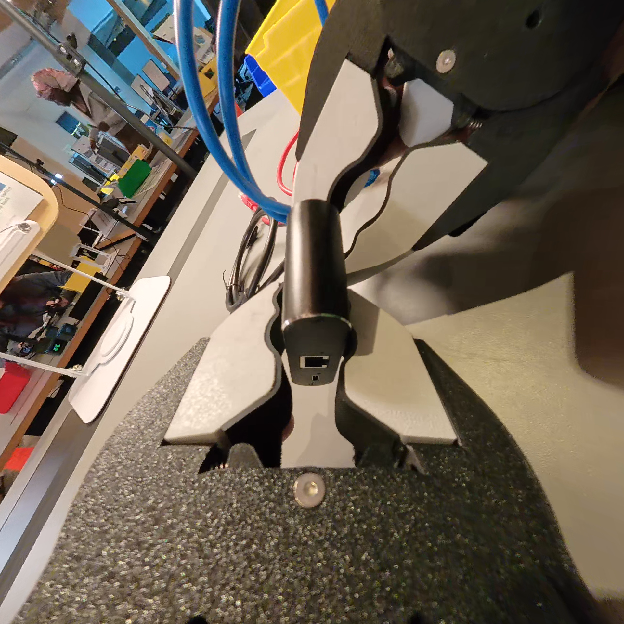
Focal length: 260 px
> Estimate depth: the spot at (77,584). (in cm)
about 3.9 cm
> From this vantage point, how far off is the spot at (31,528)? (in cm)
about 31.0 cm
> What distance is the spot at (8,144) from the camera at? (in cm)
about 112.1 cm
> Say the depth of the spot at (530,458). (in cm)
about 10.4 cm
> I need the actual distance from the spot at (31,528) to the spot at (179,412), not the on-screen one. (in cm)
about 44.7 cm
> Please verify whether the lens is less than 4.7 cm from the spot at (179,412). Return a boolean.
false
> What is the distance between the camera and the spot at (321,367)? (in cm)
about 10.1 cm
